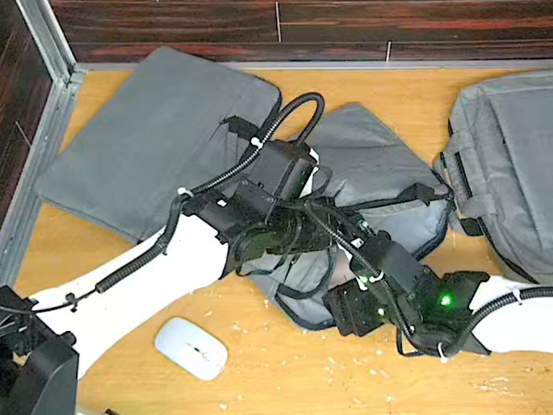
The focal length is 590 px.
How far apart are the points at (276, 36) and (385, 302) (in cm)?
65.9
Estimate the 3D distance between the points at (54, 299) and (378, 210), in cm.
47.1
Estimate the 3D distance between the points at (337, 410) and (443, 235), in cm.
31.5
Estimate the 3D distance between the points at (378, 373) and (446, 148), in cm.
41.4
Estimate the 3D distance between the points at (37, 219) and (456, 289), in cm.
72.1
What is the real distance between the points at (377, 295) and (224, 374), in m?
0.316
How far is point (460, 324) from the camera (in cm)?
60.2
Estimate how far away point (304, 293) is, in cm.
82.1
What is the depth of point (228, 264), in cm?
58.7
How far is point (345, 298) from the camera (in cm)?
76.4
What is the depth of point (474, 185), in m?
0.990
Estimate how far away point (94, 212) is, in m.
0.970
